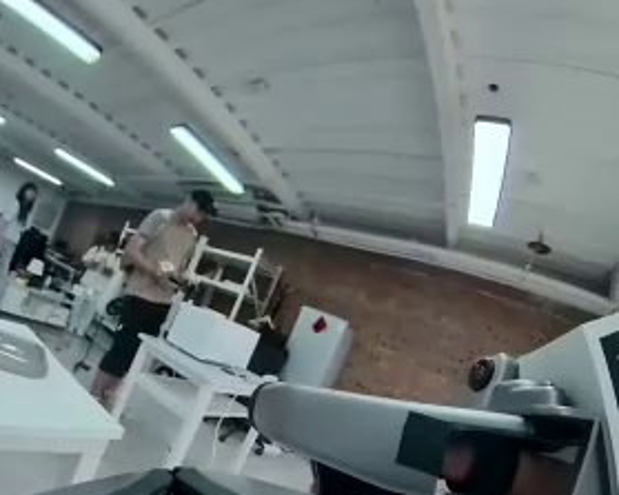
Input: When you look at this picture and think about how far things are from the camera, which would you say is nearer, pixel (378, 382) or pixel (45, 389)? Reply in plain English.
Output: Pixel (45, 389), I think.
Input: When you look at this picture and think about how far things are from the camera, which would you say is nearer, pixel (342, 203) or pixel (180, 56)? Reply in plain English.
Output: Pixel (180, 56), I think.
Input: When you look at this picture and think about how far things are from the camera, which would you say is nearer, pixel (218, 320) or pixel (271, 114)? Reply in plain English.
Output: Pixel (218, 320), I think.
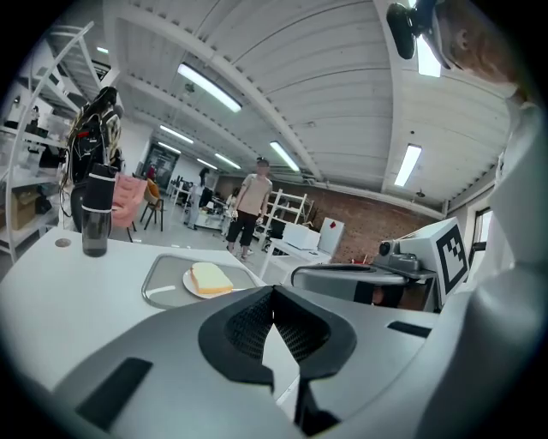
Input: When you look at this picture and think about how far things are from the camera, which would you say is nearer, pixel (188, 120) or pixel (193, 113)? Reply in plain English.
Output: Pixel (193, 113), I think.
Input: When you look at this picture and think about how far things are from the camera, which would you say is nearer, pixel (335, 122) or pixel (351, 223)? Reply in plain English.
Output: Pixel (335, 122), I think.
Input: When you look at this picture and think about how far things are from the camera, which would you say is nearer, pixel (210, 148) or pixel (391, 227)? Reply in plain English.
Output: Pixel (391, 227), I think.
